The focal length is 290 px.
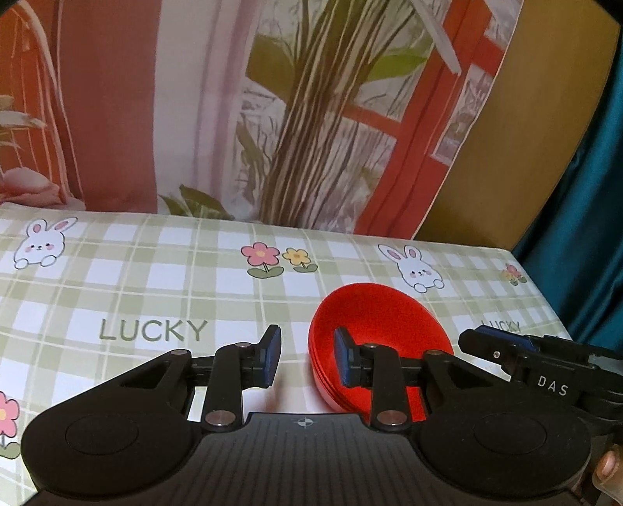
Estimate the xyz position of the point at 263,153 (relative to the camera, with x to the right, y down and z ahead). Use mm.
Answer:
(-54, -134, 346)

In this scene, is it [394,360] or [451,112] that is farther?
[451,112]

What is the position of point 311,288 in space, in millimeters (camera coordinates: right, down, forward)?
(5, 31, 305)

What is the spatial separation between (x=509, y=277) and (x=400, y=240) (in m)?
0.254

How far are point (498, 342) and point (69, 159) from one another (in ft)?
1.617

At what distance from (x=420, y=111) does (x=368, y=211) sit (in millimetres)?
171

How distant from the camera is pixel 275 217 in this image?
0.423 metres

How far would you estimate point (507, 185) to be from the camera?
0.426m

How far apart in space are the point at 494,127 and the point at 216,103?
0.404m

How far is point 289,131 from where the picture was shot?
325 millimetres

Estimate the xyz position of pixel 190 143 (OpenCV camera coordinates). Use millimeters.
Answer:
(-146, -145, 321)

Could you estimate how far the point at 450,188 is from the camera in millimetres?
424

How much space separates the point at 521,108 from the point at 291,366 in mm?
496

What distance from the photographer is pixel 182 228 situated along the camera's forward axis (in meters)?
0.321

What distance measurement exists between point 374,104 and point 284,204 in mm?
188

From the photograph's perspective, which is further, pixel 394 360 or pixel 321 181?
pixel 321 181

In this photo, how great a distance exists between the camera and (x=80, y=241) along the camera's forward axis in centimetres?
25.1

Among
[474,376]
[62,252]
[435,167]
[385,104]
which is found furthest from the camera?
[435,167]

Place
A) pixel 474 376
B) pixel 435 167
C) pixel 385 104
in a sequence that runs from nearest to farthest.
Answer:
1. pixel 474 376
2. pixel 385 104
3. pixel 435 167

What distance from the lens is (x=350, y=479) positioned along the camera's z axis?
0.040 meters

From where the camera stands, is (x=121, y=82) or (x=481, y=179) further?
(x=481, y=179)

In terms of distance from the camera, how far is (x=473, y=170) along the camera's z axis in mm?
402

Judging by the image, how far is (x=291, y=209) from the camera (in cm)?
41.6
